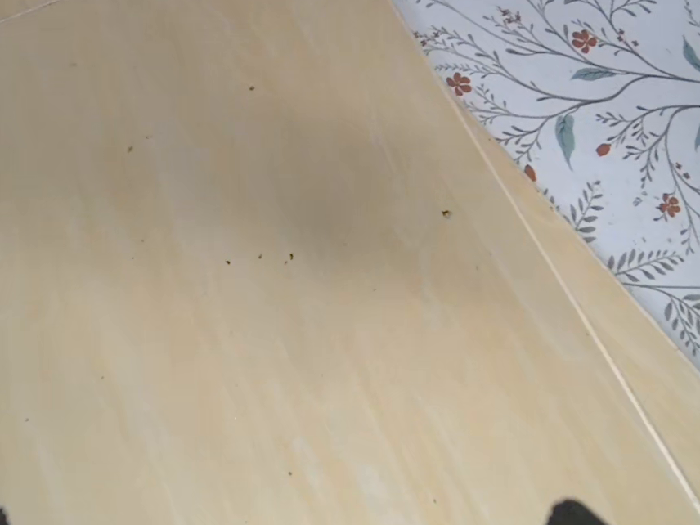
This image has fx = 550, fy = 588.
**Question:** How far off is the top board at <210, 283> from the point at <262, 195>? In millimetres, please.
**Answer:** about 45 millimetres

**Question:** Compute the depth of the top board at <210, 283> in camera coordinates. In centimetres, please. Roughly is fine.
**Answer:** about 24 centimetres

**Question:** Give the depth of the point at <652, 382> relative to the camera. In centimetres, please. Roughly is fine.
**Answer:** about 26 centimetres

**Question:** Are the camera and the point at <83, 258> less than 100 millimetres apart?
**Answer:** no

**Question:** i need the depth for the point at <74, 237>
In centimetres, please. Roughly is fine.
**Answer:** about 23 centimetres

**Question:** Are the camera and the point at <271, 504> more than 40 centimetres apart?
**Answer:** no

